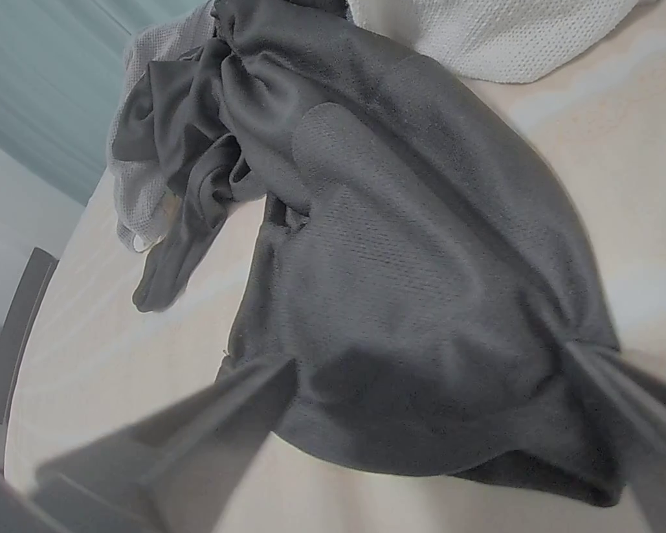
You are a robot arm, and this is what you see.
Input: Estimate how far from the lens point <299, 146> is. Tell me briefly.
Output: The camera sees point <299, 146> at a depth of 131 millimeters.
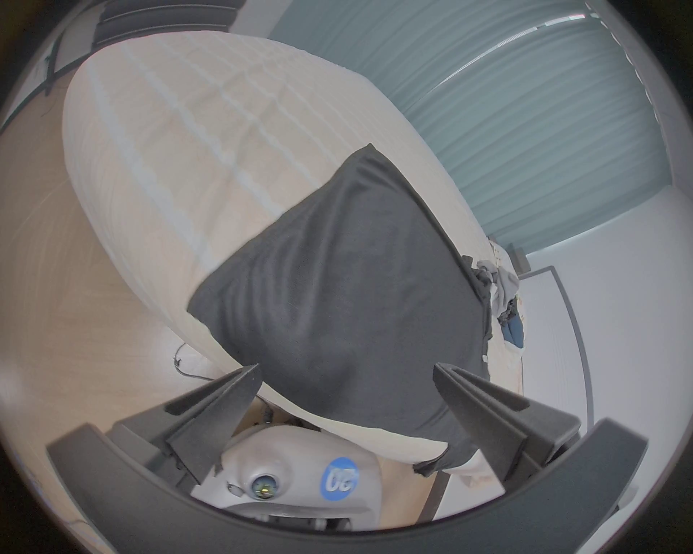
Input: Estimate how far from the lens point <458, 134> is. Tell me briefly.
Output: The camera sees point <458, 134> at a depth of 1086 millimeters.
